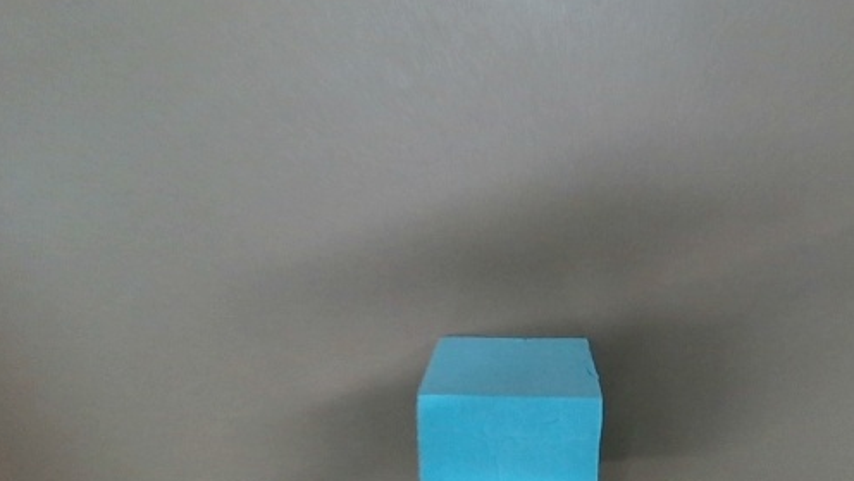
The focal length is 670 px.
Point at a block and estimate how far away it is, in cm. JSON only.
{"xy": [507, 406], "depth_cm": 21.0}
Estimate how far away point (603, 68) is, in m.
0.257
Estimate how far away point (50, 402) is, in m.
0.285
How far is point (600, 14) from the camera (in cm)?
25.3
